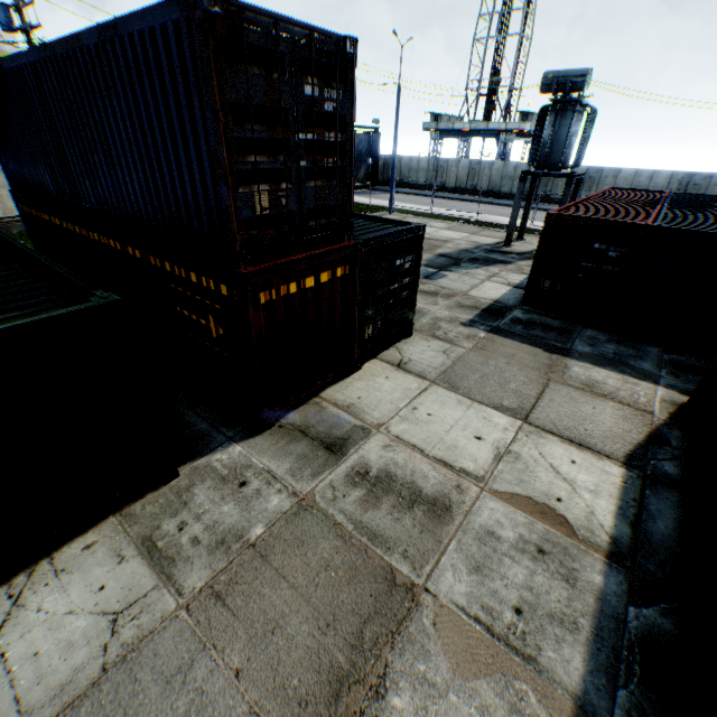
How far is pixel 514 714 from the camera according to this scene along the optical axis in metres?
3.44

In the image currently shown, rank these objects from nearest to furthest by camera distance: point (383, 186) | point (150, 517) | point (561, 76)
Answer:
point (150, 517) < point (561, 76) < point (383, 186)

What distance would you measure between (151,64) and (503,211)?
1270 inches

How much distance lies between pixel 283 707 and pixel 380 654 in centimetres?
104

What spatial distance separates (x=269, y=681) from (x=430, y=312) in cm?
988

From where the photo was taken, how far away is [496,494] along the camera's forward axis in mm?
5609

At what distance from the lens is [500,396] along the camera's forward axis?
783 centimetres

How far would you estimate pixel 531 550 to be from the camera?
4.85 m

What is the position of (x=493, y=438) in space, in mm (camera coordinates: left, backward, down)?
(-2517, -6684, 1493)

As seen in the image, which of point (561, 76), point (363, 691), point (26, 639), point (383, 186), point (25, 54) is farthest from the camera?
point (383, 186)

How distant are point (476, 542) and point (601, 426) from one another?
13.1 ft

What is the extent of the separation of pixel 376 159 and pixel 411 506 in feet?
149

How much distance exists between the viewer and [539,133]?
16.4 meters

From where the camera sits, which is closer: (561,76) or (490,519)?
(490,519)

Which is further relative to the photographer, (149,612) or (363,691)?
(149,612)

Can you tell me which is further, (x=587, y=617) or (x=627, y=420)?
(x=627, y=420)

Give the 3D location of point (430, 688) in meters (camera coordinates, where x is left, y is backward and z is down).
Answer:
(-0.72, -3.59, 3.30)

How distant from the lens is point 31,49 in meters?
6.87

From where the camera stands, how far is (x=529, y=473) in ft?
19.7

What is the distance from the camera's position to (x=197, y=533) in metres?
4.91

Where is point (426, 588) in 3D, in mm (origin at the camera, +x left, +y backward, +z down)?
(-830, -4391, 2820)

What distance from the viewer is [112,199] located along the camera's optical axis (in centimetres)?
730

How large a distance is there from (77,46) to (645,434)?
1203 centimetres
